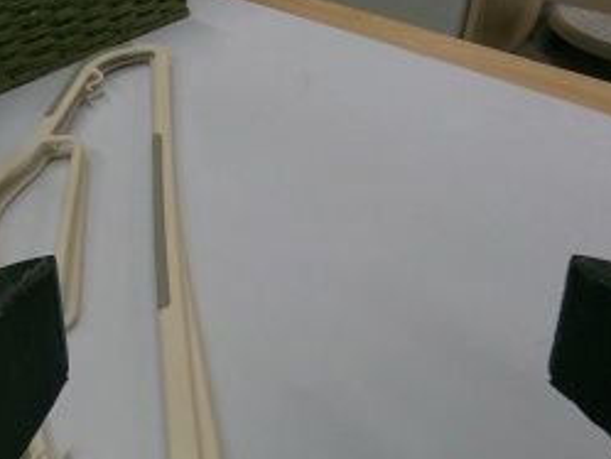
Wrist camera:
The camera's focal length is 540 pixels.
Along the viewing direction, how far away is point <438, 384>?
23.1 centimeters.
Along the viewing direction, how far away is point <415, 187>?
33.0 centimeters.
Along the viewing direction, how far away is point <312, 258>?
28.3 centimeters.
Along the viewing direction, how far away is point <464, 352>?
24.4 centimeters.
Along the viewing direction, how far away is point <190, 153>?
35.0 centimeters.
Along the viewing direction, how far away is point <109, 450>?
20.2 centimeters.
